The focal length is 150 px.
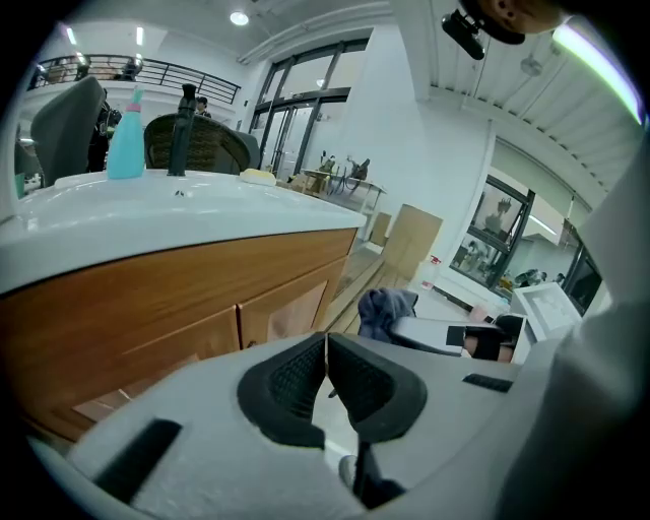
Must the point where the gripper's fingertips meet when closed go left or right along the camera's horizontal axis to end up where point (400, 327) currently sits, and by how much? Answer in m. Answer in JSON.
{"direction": "right", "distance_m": 0.071}

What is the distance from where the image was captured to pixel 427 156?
66.09 inches

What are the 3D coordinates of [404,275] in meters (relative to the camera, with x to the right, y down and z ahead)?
(1.141, 0.227, 2.020)

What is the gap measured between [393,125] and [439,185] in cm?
114.9

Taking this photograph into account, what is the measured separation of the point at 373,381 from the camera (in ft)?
0.21

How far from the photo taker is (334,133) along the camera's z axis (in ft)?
8.31

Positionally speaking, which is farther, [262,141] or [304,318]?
[262,141]

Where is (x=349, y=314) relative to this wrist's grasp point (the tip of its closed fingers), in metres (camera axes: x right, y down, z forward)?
(0.173, 0.327, 0.917)

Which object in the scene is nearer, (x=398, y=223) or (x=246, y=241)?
(x=246, y=241)

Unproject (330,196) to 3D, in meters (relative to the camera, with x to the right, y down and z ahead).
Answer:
(0.102, -0.957, 2.226)

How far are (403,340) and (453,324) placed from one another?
1.95 inches

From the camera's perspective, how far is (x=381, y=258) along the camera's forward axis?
6.630 ft

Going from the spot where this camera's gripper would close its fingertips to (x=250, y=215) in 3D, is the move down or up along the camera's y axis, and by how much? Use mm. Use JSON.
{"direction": "up", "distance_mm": 89}

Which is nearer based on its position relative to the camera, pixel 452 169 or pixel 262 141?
pixel 452 169

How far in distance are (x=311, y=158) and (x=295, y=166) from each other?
0.44 meters

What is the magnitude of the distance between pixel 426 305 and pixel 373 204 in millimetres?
1449

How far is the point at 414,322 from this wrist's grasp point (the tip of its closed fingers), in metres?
0.09

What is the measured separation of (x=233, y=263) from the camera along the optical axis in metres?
0.12

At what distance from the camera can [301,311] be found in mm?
310

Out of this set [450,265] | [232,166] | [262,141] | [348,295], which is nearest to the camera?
[232,166]

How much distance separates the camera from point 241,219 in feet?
0.36

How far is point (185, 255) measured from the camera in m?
0.08

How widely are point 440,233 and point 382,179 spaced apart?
3.762 ft

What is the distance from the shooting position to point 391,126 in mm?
1794

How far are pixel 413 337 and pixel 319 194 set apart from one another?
2.48m

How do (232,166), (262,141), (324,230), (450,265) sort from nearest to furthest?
1. (324,230)
2. (232,166)
3. (450,265)
4. (262,141)

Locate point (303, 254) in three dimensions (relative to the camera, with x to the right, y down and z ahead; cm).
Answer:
(-2.8, -0.7, 21.0)
